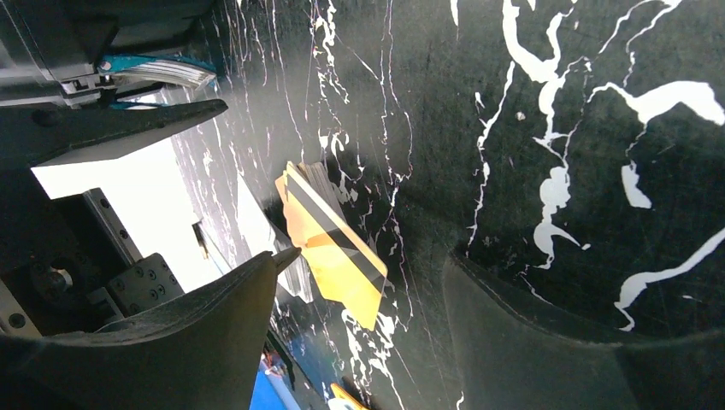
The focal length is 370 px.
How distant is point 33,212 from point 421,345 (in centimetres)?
19.1

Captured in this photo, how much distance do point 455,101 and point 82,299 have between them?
0.191 meters

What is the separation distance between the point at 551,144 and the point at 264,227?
0.744ft

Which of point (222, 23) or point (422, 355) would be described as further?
point (222, 23)

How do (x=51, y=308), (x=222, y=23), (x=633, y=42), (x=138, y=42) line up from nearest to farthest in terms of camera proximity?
1. (x=633, y=42)
2. (x=51, y=308)
3. (x=222, y=23)
4. (x=138, y=42)

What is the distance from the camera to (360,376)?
0.297 meters

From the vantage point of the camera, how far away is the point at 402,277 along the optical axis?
7.41 inches

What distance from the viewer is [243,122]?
299mm

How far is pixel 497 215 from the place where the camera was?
12.4cm

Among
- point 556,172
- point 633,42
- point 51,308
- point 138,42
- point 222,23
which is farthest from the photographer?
point 138,42

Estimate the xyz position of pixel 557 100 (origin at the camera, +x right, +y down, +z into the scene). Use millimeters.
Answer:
(50, -28, 94)

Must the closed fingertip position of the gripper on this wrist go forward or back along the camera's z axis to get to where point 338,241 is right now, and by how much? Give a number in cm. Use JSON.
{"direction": "forward", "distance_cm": 4.1}

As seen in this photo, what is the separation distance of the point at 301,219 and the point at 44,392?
17.7 centimetres

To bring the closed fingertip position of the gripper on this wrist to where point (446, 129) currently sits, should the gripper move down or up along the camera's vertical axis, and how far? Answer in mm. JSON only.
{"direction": "up", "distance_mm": 47}

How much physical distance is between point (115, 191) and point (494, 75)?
738 mm

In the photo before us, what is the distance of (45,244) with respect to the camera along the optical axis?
6.17 inches

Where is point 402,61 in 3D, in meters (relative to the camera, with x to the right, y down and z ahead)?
(0.014, -0.053, 0.133)

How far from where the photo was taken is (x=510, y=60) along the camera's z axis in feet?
0.329

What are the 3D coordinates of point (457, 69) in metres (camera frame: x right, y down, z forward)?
(0.030, -0.043, 0.115)

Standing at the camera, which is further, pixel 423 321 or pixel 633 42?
pixel 423 321

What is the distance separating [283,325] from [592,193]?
42.1 centimetres

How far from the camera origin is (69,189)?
0.616 m

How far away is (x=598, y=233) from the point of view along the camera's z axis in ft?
0.323

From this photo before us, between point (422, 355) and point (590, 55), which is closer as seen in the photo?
point (590, 55)

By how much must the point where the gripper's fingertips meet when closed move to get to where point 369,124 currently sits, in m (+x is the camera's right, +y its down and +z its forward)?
(0.005, -0.056, 0.013)

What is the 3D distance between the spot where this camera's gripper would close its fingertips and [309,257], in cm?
9.5

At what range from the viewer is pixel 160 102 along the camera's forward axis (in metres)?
0.533
